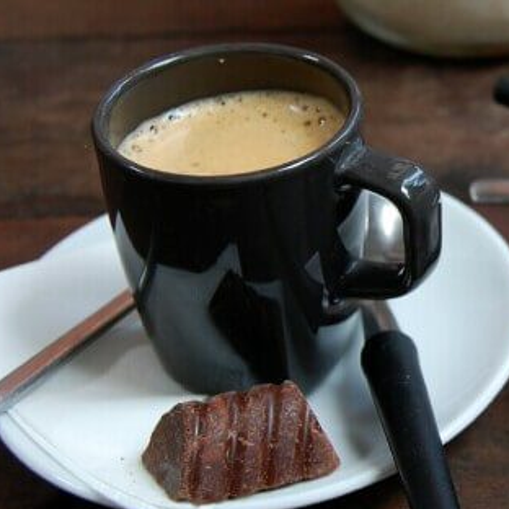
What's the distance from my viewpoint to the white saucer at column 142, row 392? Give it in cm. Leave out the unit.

43.9

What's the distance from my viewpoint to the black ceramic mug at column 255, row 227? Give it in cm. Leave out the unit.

40.3

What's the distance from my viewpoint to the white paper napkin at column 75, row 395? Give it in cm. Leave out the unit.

43.4

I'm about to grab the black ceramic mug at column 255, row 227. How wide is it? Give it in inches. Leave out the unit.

2.6

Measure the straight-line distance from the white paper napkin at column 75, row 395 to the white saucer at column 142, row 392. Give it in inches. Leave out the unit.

0.6

